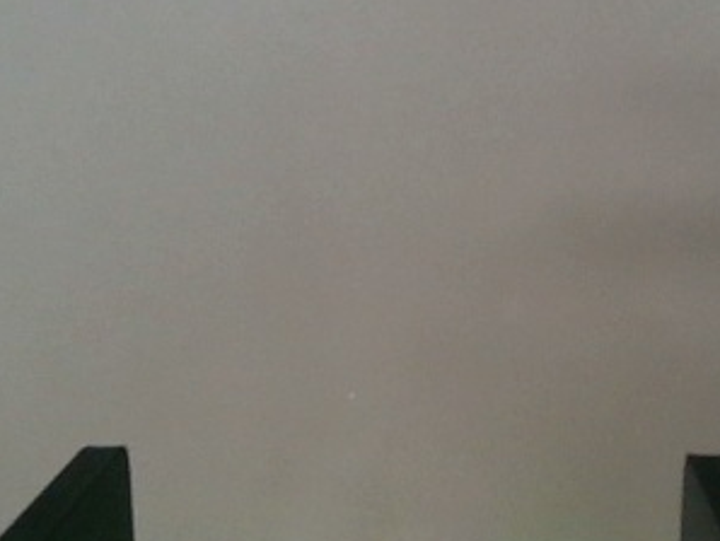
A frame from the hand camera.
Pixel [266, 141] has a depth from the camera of 0.64 m.
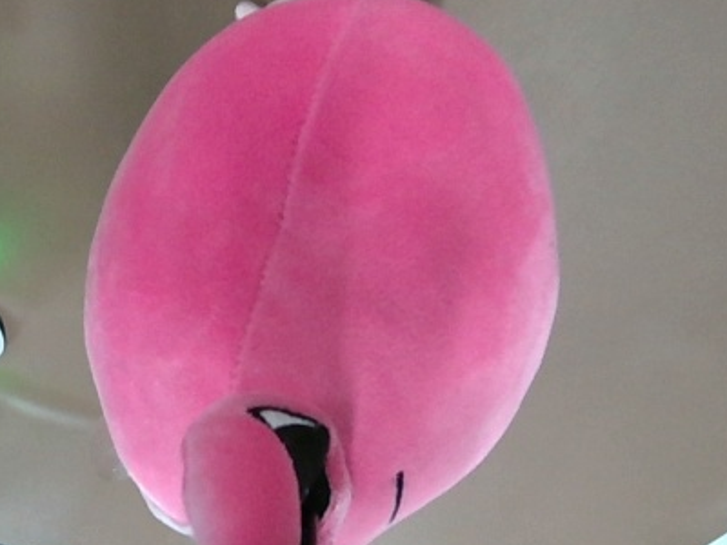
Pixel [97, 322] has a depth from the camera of 0.19 m.
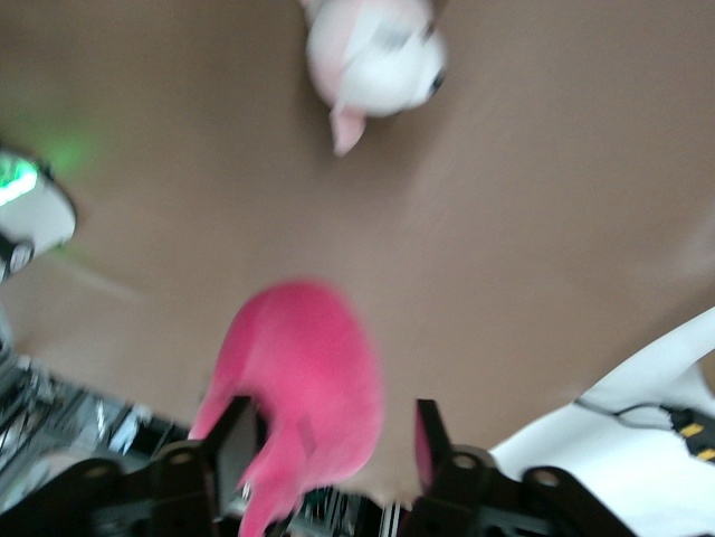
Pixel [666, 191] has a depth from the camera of 0.50 m.
